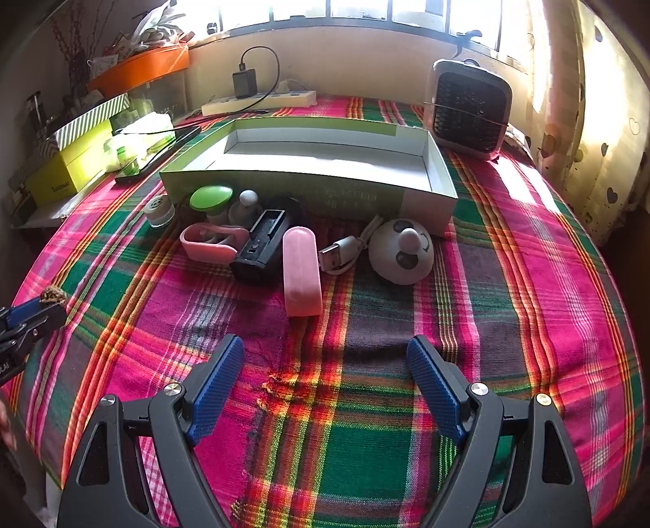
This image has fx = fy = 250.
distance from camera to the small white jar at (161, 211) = 0.176 meters
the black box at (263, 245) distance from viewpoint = 0.138 meters
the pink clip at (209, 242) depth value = 0.151 meters
